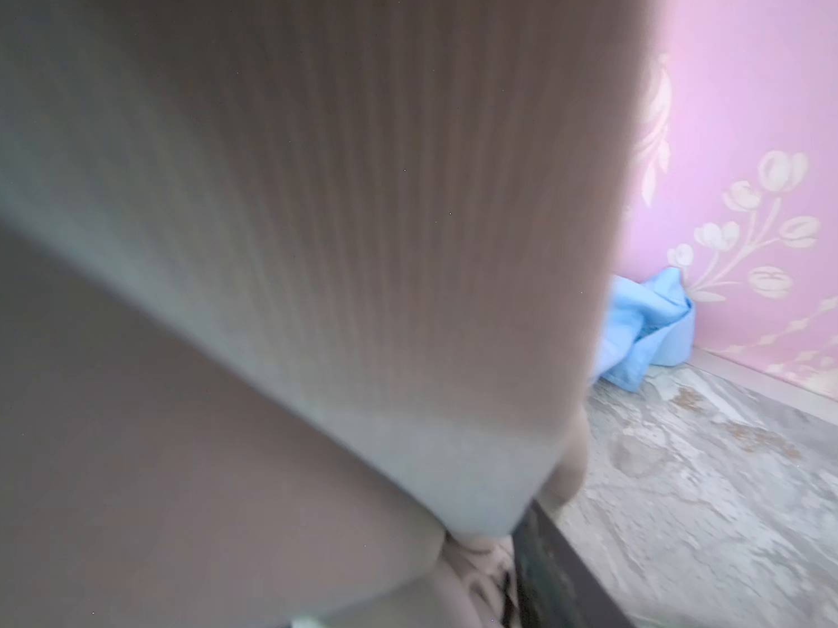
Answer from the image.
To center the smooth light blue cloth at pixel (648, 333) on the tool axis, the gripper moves 189 mm to the right and 68 mm down.
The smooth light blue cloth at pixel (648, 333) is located 275 mm from the end effector's fingertips.
